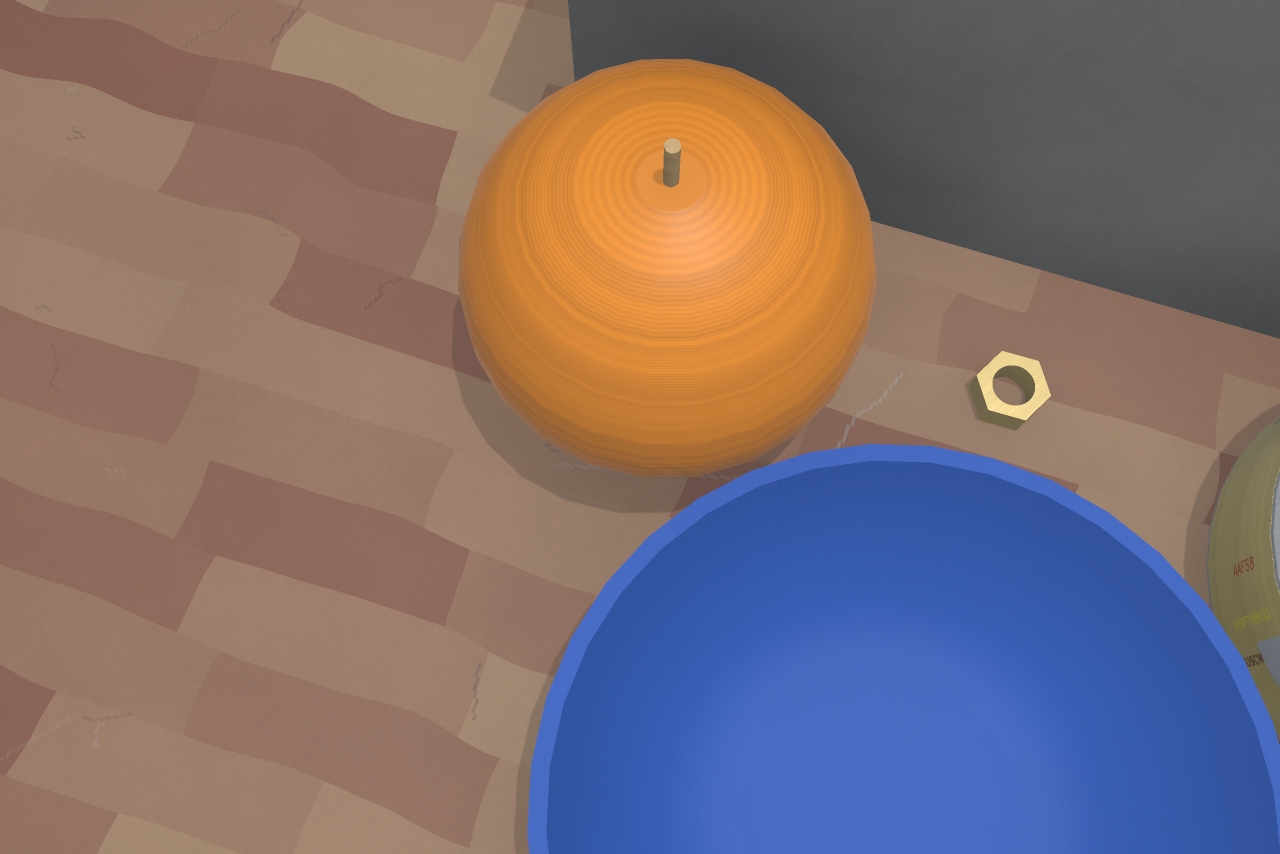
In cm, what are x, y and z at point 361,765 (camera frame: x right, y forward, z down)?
(-5.1, 23.6, 6.2)

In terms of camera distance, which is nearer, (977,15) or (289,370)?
(977,15)

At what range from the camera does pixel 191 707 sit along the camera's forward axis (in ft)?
0.783

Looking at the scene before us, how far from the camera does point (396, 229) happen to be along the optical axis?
268mm

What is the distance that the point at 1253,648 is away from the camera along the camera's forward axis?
22.7cm

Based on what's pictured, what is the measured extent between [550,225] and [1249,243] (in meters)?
0.129

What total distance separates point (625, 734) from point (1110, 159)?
13.0cm

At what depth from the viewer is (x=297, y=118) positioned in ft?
0.907

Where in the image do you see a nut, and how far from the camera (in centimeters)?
(1017,372), 25.5 centimeters

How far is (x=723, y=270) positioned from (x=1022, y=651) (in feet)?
0.311

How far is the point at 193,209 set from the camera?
270 millimetres

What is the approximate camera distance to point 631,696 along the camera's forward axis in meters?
0.223

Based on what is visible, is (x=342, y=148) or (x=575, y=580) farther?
(x=342, y=148)

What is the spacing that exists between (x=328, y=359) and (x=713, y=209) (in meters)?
0.100

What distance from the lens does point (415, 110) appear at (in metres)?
0.277

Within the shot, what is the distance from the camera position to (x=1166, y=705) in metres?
0.220

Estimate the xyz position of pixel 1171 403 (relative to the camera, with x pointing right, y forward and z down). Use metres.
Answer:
(0.106, 0.257, -0.005)

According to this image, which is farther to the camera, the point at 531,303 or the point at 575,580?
the point at 575,580
